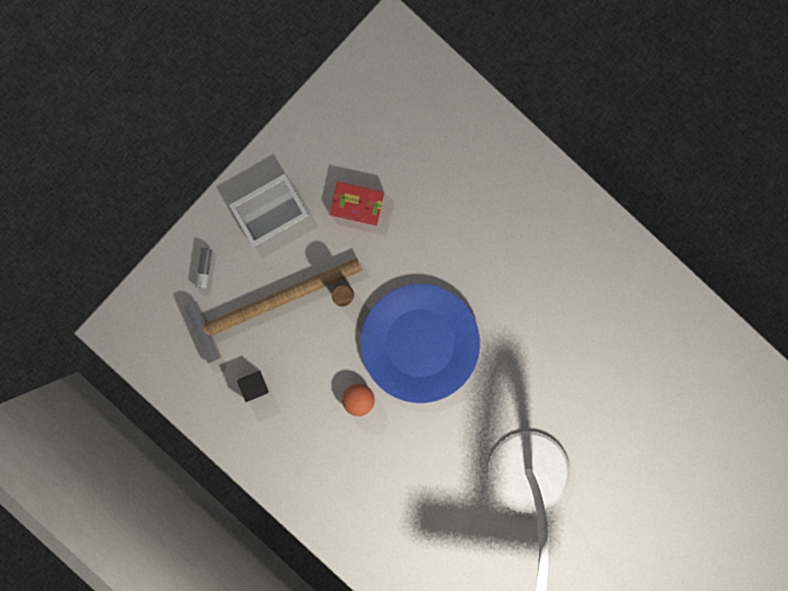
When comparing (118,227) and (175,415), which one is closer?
(175,415)

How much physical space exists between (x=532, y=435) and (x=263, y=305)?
529mm

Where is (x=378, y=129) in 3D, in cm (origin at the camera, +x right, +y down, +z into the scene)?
(-2.7, -29.4, 305.1)

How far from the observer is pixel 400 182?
10.020 feet

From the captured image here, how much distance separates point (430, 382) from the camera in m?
3.057

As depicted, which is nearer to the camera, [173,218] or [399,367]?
[399,367]

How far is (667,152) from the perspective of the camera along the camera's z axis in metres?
3.767

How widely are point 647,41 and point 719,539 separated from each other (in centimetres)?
120.5

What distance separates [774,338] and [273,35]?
4.213ft

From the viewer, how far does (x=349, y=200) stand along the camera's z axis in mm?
3028

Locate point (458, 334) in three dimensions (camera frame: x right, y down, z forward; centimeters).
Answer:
(11.5, 6.9, 305.5)

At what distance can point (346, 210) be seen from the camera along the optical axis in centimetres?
302.8

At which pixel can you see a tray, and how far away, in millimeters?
[269,210], 3054 millimeters

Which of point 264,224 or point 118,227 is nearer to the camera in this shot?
point 264,224

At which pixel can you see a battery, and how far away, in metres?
(203, 268), 3.040 metres

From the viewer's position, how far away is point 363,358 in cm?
304.4

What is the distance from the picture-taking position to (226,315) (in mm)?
3043

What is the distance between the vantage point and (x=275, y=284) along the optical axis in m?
3.061

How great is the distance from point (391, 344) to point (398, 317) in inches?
1.93
